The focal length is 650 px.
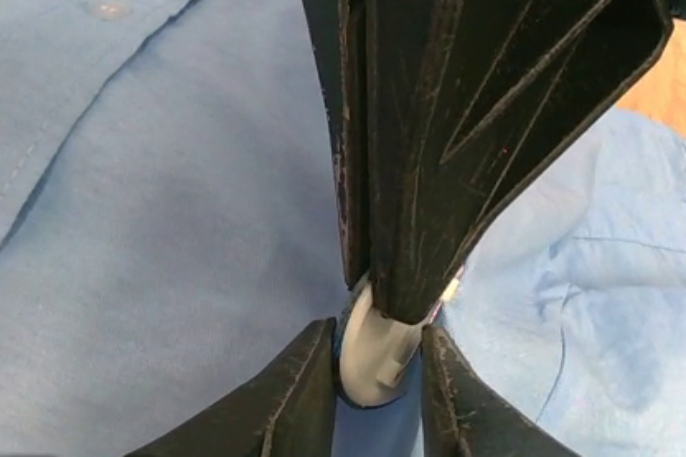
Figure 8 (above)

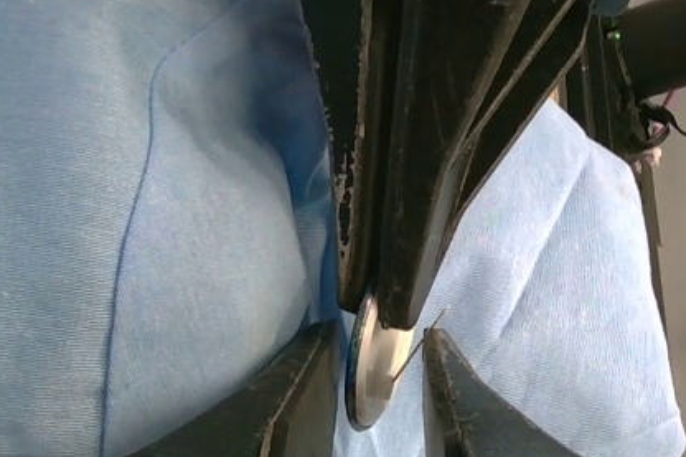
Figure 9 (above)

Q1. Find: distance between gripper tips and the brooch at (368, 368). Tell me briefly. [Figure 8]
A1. 1.1 cm, roughly.

